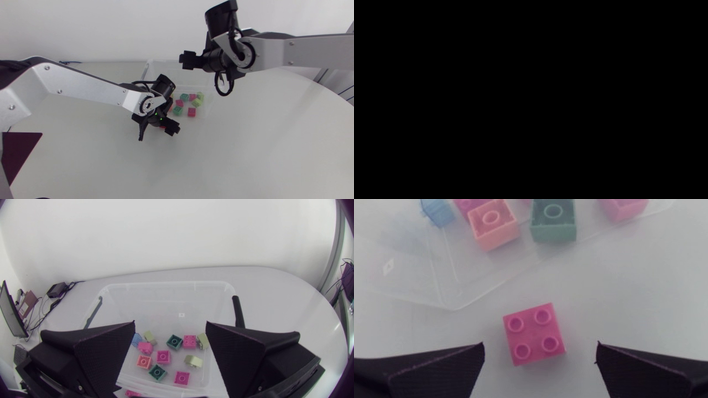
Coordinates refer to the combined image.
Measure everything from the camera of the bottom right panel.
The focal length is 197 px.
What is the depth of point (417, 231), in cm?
17.7
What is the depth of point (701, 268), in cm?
12.8
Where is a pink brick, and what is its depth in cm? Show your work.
Position in the image: (534, 333)
Endpoints: (525, 309), (540, 360)
Span in the image = √((540 − 525)² + (360 − 309)²) = 53 px
Physical span ≈ 3.1 cm
Depth = focal length × physical span / span in the image = 197 × 3.1 / 53 = 11.5 cm
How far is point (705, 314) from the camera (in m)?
0.117
